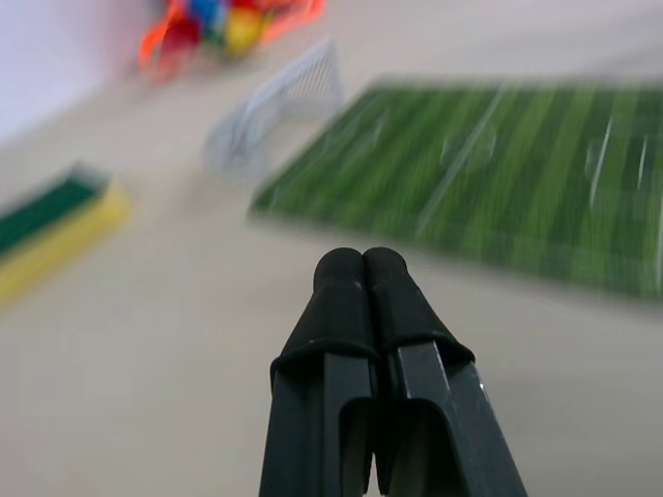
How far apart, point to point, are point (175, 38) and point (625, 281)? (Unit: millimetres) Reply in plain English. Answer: The distance from point (175, 38) to point (625, 281) is 662 mm.
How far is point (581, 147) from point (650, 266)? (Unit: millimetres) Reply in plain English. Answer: Straight-line distance, point (581, 147) to point (650, 266): 101 mm.
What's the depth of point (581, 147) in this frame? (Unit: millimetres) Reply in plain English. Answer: In this image, the depth of point (581, 147) is roughly 244 mm.
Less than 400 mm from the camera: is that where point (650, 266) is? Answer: Yes
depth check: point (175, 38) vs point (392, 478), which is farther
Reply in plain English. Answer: Seen from the camera, of point (175, 38) and point (392, 478) the further one is point (175, 38).
